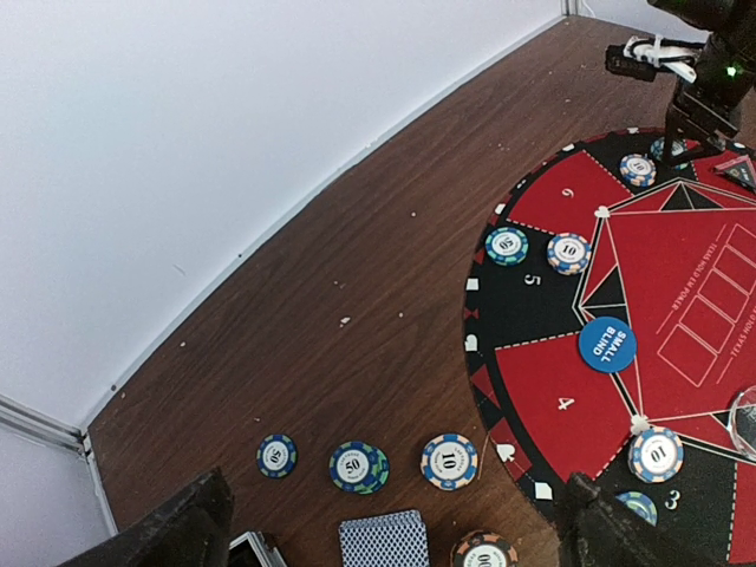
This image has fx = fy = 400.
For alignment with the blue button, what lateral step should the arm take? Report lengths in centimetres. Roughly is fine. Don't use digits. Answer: seventeen centimetres right
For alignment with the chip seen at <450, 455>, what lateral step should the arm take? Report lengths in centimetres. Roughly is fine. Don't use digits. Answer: four centimetres right
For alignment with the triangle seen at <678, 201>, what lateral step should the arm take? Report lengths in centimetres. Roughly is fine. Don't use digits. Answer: twenty-nine centimetres right
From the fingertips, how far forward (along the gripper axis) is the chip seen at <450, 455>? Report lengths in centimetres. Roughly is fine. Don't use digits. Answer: thirteen centimetres
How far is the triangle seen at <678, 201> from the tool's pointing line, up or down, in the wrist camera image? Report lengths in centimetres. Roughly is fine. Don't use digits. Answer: four centimetres up
